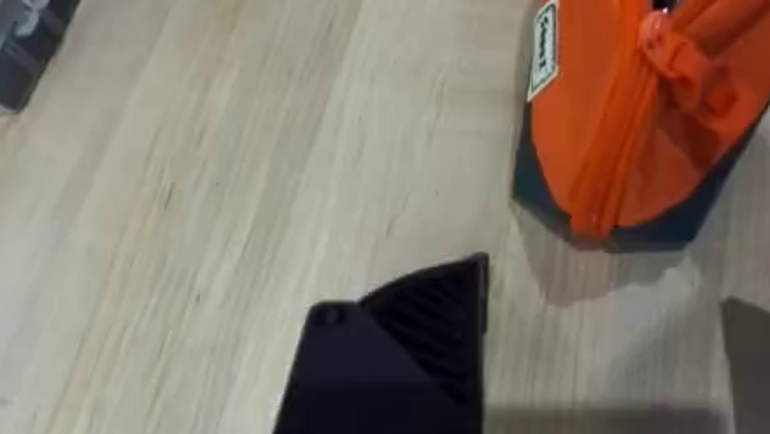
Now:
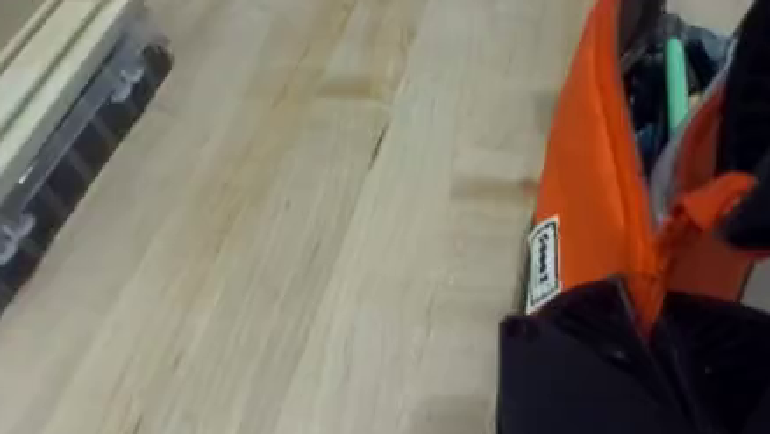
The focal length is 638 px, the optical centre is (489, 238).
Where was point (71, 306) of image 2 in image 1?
[98, 80]
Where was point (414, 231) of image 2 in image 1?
[428, 11]
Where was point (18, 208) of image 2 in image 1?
out of view
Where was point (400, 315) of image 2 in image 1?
[412, 96]
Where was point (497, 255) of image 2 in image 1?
[511, 38]
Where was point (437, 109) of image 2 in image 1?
out of view
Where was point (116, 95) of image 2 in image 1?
out of view
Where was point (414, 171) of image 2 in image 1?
out of view
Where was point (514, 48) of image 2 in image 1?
out of view
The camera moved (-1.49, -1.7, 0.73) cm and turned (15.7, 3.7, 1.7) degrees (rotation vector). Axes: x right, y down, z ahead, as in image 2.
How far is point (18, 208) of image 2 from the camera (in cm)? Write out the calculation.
Match in image 1: out of view, so can't triangulate
Depth by eye: about 28.8 cm
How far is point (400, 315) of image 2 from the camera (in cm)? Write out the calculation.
Match in image 1: (412, 96)
Lens distortion: small
Without the rotation = (412, 96) rotated by (-15.7, -3.7, -1.7) degrees = (370, 276)
Shift in y = 276 - 315 = -39 px
Pixels from centre = 276 - 238 = 38 px
Depth = (focal length * move down - pixels from centre * move ahead) / shift = (638 * (-1.7) - 38 * 0.73) / (-39) = (-1084.6 - 27.74) / (-39) = -1112.34 / (-39) = 28.5 cm
